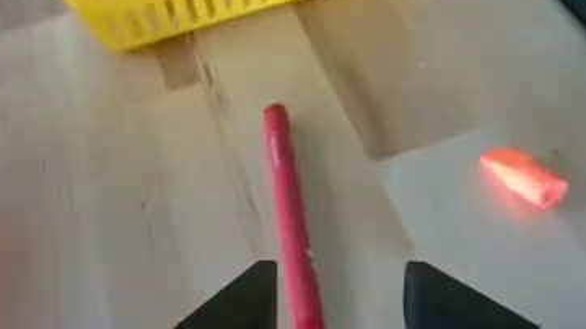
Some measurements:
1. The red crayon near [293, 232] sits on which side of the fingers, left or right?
From what I can see, left.
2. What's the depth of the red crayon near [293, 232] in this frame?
Roughly 15.1 cm from the viewpoint.
